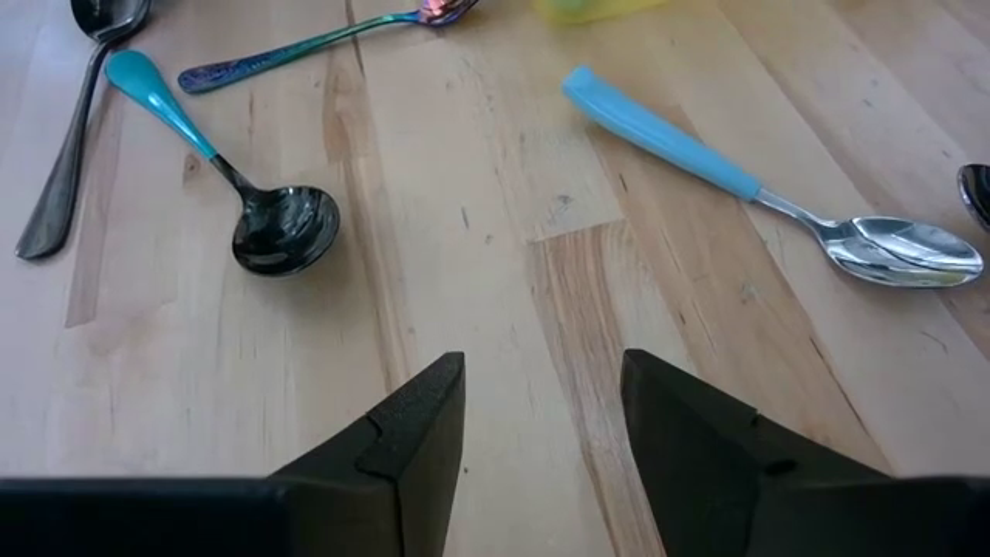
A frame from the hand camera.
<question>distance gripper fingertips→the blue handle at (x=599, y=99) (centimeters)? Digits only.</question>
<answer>13.5</answer>
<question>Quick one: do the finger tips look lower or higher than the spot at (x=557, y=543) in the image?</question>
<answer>higher</answer>
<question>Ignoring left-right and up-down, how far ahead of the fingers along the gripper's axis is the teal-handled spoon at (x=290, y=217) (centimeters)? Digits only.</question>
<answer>8.5</answer>
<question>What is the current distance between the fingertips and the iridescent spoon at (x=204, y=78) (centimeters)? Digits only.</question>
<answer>24.1</answer>
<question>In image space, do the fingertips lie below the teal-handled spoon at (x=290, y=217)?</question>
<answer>yes</answer>
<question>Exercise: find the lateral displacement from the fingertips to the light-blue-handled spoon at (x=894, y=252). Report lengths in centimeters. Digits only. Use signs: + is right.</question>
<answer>11.8</answer>
